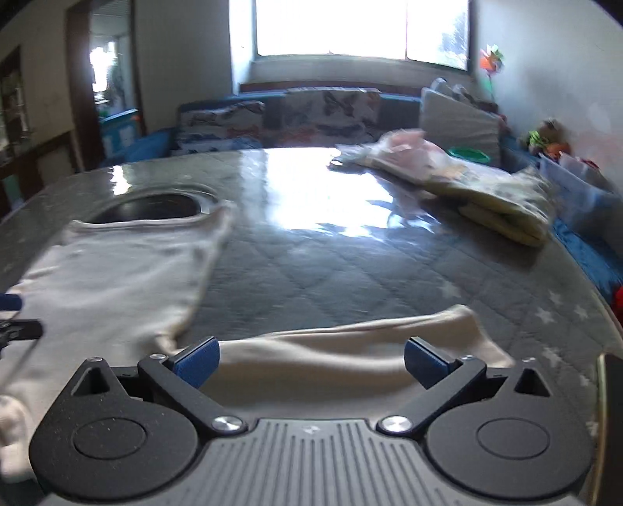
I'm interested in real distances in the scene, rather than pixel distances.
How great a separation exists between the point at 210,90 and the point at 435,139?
1.623m

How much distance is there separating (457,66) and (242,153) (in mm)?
2763

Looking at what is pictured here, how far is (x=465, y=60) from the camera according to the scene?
197.6cm

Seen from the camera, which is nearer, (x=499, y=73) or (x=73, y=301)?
(x=73, y=301)

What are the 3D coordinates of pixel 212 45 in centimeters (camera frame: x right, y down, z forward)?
(-71.6, -162.2, 152.3)

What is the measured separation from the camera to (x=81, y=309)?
0.690 feet

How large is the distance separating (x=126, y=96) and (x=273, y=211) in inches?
173.62

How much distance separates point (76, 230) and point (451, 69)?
9.813 feet

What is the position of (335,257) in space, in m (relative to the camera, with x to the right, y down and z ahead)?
(0.022, -0.012, 0.274)

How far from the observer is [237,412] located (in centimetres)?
15.4

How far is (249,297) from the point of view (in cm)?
23.2

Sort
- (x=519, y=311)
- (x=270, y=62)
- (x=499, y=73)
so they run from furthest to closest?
(x=270, y=62)
(x=499, y=73)
(x=519, y=311)

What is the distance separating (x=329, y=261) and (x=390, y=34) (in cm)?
285.0

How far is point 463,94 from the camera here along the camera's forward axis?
5.183ft

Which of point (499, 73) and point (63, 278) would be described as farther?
point (499, 73)

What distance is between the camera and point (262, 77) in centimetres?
213.2

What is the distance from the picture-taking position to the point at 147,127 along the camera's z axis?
1.863 m

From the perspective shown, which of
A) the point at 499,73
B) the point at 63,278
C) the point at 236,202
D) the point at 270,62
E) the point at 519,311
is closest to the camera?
the point at 519,311

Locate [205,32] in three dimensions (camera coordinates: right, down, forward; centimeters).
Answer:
(-77.2, -171.9, 144.9)

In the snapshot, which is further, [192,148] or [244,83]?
[244,83]

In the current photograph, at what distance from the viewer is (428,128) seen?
1595mm

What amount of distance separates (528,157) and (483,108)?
2.503 ft

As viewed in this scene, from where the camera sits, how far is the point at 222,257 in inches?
10.92
